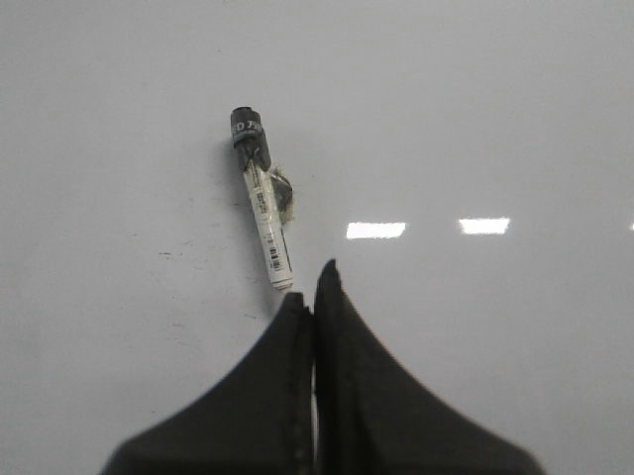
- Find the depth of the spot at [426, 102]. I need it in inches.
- Estimated at 13.2 in.
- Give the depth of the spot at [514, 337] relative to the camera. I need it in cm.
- The depth is 32.0 cm.
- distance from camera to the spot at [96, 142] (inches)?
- 13.0 in or so.
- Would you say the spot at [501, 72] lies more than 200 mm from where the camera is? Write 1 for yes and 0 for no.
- 1
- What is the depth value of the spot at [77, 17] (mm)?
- That's 337 mm.
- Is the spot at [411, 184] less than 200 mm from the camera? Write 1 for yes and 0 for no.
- 0
